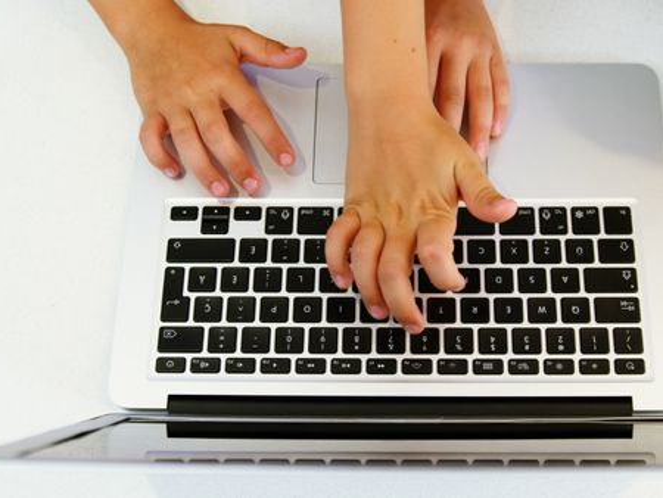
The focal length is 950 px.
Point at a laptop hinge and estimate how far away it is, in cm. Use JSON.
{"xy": [398, 404], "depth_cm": 51.4}
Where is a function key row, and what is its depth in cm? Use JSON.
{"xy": [407, 366], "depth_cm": 51.8}
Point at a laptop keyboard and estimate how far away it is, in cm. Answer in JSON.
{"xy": [469, 332], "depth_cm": 52.2}
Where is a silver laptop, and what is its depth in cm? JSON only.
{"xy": [479, 348], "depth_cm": 51.9}
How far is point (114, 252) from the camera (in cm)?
56.1
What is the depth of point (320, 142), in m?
0.565
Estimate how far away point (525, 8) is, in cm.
60.1
